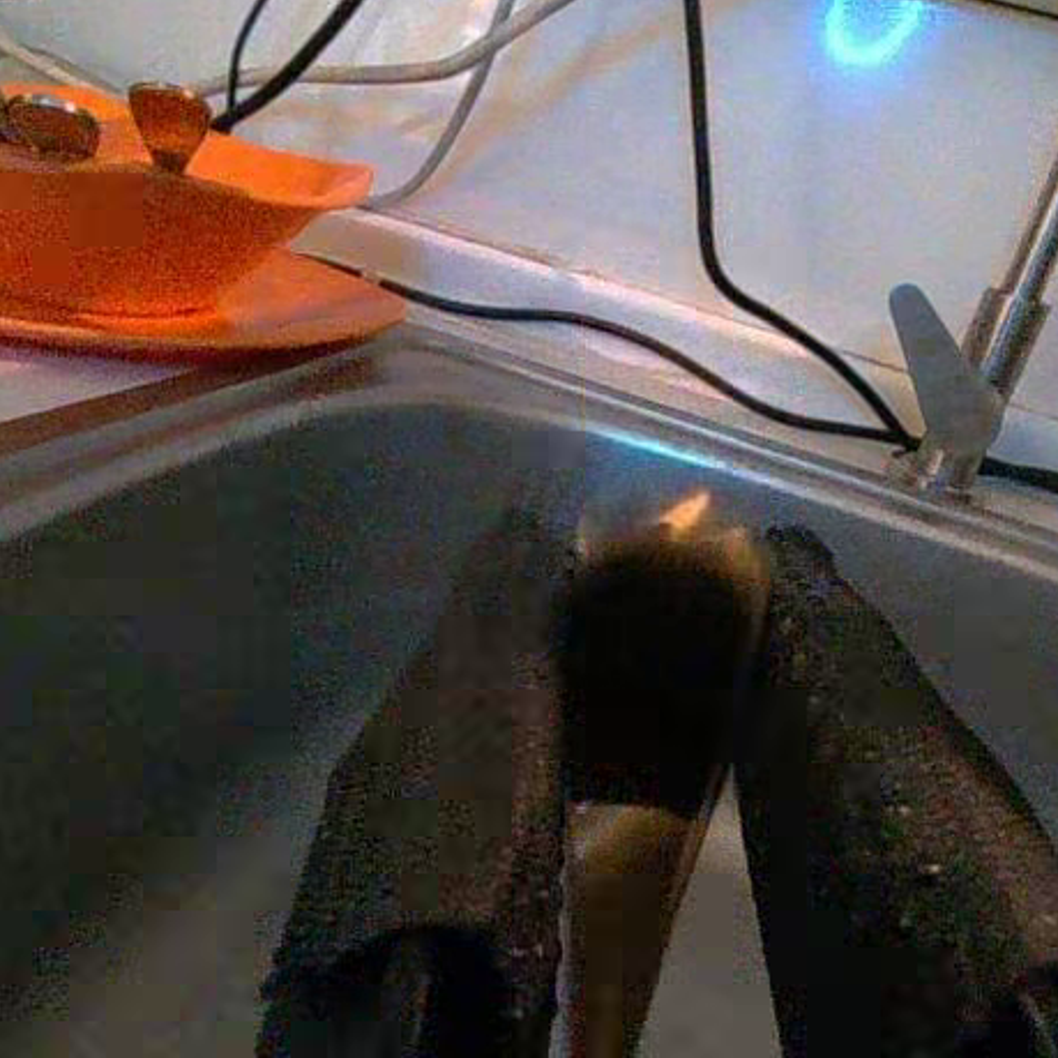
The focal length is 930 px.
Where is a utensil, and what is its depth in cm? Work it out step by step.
Location: (174, 118)
Edge pixels: (137, 129), (208, 129)
Size in pixels = 208 - 137 = 71 px
Real size ≈ 1.8 cm
Depth = focal length · real size / size in pixels = 930 · 1.8 / 71 = 23.6 cm
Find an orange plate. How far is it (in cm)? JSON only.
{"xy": [296, 303], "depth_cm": 36.9}
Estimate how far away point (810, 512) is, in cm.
37.6
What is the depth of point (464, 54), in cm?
38.6
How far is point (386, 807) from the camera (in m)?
0.061
